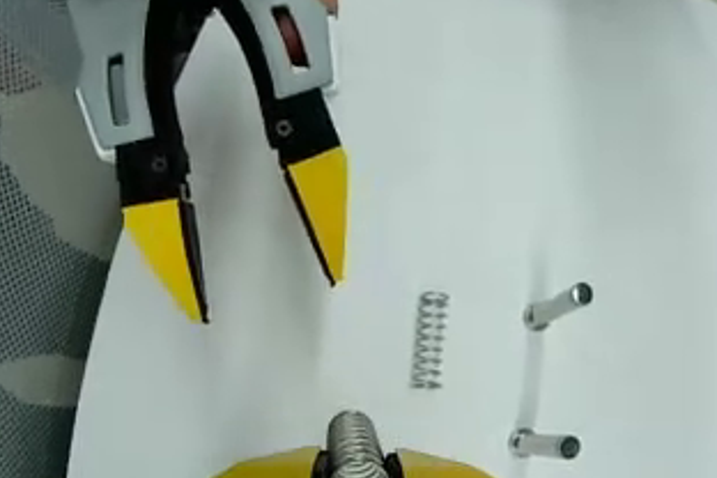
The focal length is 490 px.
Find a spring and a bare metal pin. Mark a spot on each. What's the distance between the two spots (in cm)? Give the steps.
Spring: pixel (433, 306), depth: about 26.6 cm
Bare metal pin: pixel (541, 313), depth: about 25.0 cm
Gap across the image: about 5.8 cm
Depth gap = 26.6 - 25.0 = 1.6 cm
Total distance = sqrt(gap across the image^2 + depth gap^2) = sqrt(5.8^2 + 1.6^2) = 6.0 cm
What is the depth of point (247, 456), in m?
0.235
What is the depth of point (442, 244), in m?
0.280
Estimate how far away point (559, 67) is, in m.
0.335
